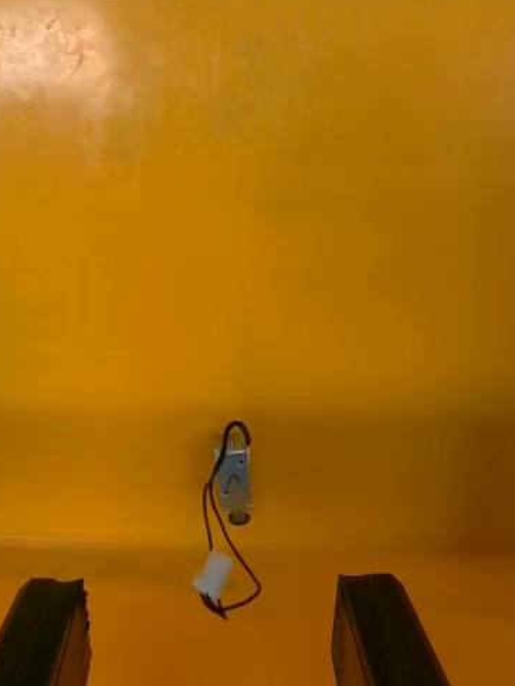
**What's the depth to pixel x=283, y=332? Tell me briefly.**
In camera coordinates, pixel x=283, y=332 has a depth of 16.2 centimeters.

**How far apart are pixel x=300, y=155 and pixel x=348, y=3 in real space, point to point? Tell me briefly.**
The direct distance between pixel x=300, y=155 and pixel x=348, y=3 works out to 3.6 centimeters.

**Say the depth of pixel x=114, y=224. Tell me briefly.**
The camera is separated from pixel x=114, y=224 by 14.6 centimeters.

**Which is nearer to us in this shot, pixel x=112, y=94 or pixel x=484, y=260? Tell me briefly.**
Between pixel x=484, y=260 and pixel x=112, y=94, the nearer to the camera turns out to be pixel x=112, y=94.

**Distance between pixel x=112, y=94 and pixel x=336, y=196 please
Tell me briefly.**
In the real scene, pixel x=112, y=94 and pixel x=336, y=196 are separated by 6.2 centimeters, point to point.

